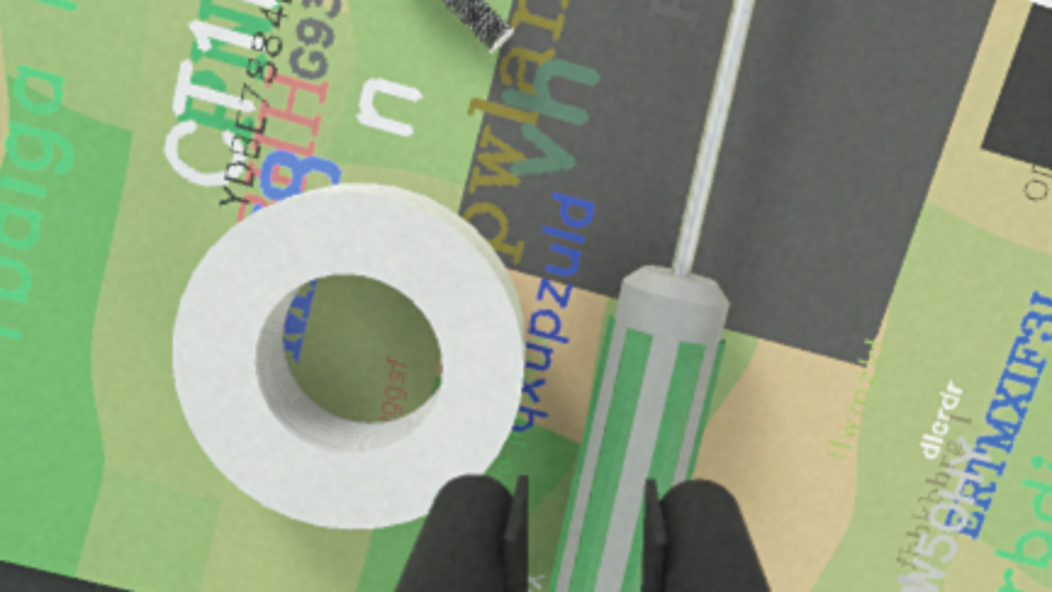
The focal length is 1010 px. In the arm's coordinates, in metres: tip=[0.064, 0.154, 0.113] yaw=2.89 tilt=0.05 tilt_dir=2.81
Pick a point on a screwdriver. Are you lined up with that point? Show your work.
Screwdriver: pixel (648, 391)
Spot straight below the gripper: (567, 370)
Error right in the picture: about 0.014 m
Error up in the picture: about 0.003 m
Picture right, in the arm's axes = (cos(yaw), sin(yaw)) = (cos(2.89), sin(2.89)) = (-0.969, 0.249)
Picture up, in the arm's axes = (-sin(yaw), cos(yaw)) = (-0.249, -0.969)
Move = error right * picture right + error up * picture up = 0.014 * (-0.969, 0.249) + 0.003 * (-0.249, -0.969) = (-0.014, 0.001) m
New position = tip + move = (0.064, 0.154) + (-0.014, 0.001) = (0.050, 0.155) m
Distance to move = sqrt((-0.014)^2 + 0.001^2) = 0.014 m
Lined up (within 0.02 m)? 0.014 < 0.02, so yes
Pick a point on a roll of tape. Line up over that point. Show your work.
Roll of tape: pixel (266, 398)
Spot straight below the gripper: (567, 370)
Error right in the picture: about -0.052 m
Error up in the picture: about -0.001 m
Picture right, in the arm's axes = (cos(yaw), sin(yaw)) = (cos(2.89), sin(2.89)) = (-0.969, 0.249)
Picture up, in the arm's axes = (-sin(yaw), cos(yaw)) = (-0.249, -0.969)
Move = error right * picture right + error up * picture up = -0.052 * (-0.969, 0.249) + (-0.001) * (-0.249, -0.969) = (0.051, -0.012) m
New position = tip + move = (0.064, 0.154) + (0.051, -0.012) = (0.115, 0.142) m
Distance to move = sqrt(0.051^2 + (-0.012)^2) = 0.052 m
Lined up to begin with (within 0.02 m)? 0.052 >= 0.02, so no
